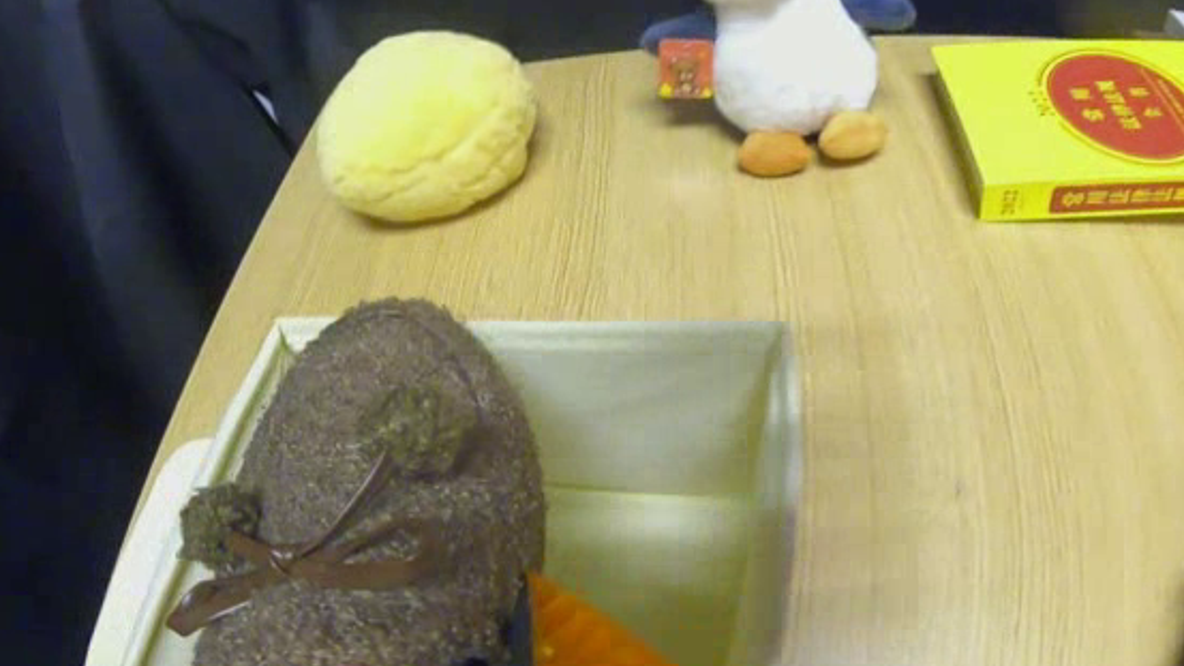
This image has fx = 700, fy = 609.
Toward the plush penguin at [782, 20], the thick yellow book at [1067, 133] needs a camera-frame move of 19 cm left, 8 cm up and 5 cm forward.
Considering only the image's vertical axis, the way the plush penguin lies from the yellow bun-shaped toy is up.
The horizontal direction the plush penguin must move in the image to reach the yellow bun-shaped toy is left.
Relative to the storage box at [658, 401], the yellow bun-shaped toy is on the left in the image.
In distance from the camera, the storage box at [658, 401] compared with the yellow bun-shaped toy is closer.
Sliding the yellow bun-shaped toy over to the storage box at [658, 401] would move it in the image in this vertical direction: down.
